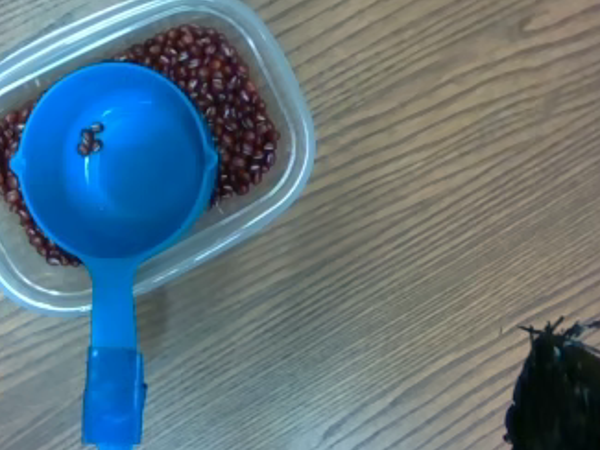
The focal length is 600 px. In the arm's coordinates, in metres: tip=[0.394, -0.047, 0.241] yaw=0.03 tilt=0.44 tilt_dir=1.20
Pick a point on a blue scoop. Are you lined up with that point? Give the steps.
Blue scoop: at (115, 200)
Going straight down, the gripper lands at: (165, 209)
Offset right in the image ≈ -0.023 m
Offset up in the image ≈ 0.003 m
Image right, in the arm's axes = (cos(yaw), sin(yaw)) = (cos(0.03), sin(0.03)) = (1.000, 0.030)
Image up, in the arm's axes = (-sin(yaw), cos(yaw)) = (-0.030, 1.000)
Move = offset right · image right + offset up · image up = -0.023 · (1.000, 0.030) + 0.003 · (-0.030, 1.000) = (-0.023, 0.002) m
Target = tip + move = (0.394, -0.047) + (-0.023, 0.002) = (0.371, -0.045) m
Length of the move = √((-0.023)² + 0.002²) = 0.023 m
Lined up (within 0.02 m)? 0.023 ≥ 0.02, so no
